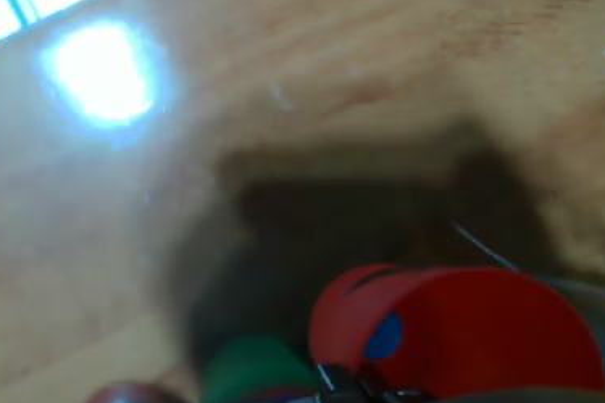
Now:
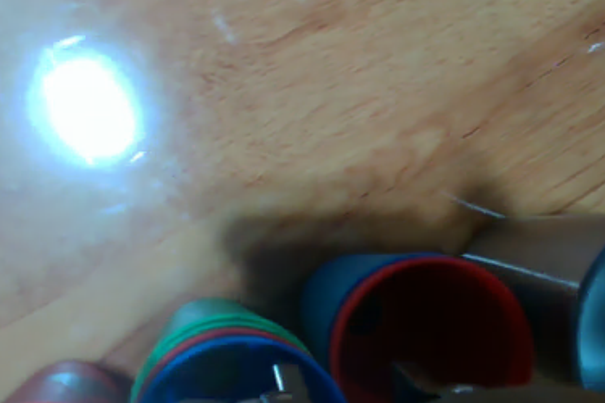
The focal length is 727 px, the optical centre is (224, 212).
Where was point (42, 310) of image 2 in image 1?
[106, 339]
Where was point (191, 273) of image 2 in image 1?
[237, 311]
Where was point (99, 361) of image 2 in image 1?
[155, 382]
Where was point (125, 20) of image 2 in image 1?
[189, 86]
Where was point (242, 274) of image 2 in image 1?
[283, 314]
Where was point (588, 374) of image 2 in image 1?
out of view
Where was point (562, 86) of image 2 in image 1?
[583, 157]
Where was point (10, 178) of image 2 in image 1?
[82, 223]
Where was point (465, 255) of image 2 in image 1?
hidden
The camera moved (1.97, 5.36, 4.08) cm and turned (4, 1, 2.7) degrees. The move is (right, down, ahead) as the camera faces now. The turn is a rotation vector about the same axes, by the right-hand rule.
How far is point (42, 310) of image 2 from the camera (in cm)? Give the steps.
Same point in image 1: (106, 339)
Lens distortion: small
Corrected for the turn = (106, 339) rotated by (-4, -1, -2.7) degrees = (98, 398)
Parallax in y = 398 - 310 = 88 px
Pixels from centre = 398 - 212 = 186 px
Depth = (focal length × move down - pixels from centre × move ahead) / parallax = (727 × 5.36 - 186 × 4.08) / 88 = (3896.72 - 758.88) / 88 = 3137.84 / 88 = 35.7 cm
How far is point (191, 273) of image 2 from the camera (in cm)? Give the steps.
Same point in image 1: (237, 311)
Lens distortion: small
Corrected for the turn = (237, 311) rotated by (-4, -1, -2.7) degrees = (230, 363)
Parallax in y = 363 - 273 = 90 px
Pixels from centre = 363 - 212 = 151 px
Depth = (focal length × move down - pixels from centre × move ahead) / parallax = (727 × 5.36 - 151 × 4.08) / 90 = (3896.72 - 616.08) / 90 = 3280.64 / 90 = 36.5 cm
